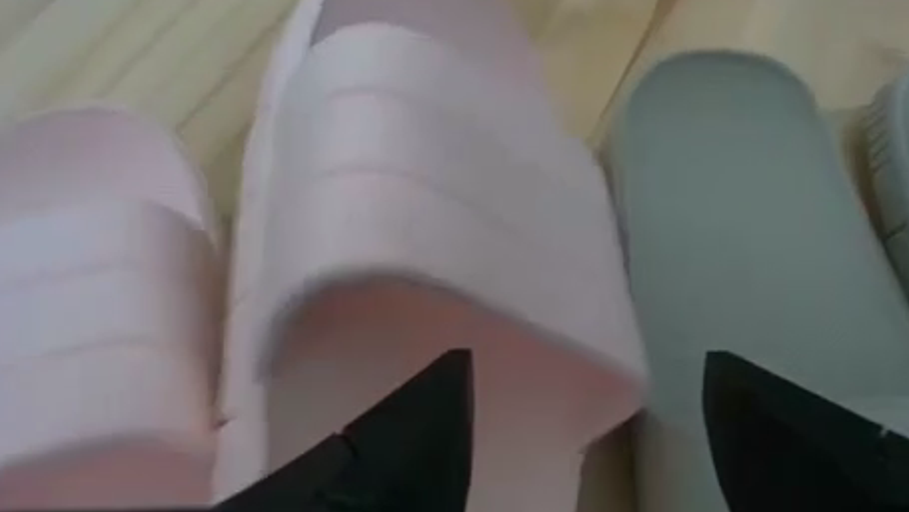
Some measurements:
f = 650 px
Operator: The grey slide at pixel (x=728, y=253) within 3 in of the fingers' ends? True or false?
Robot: False.
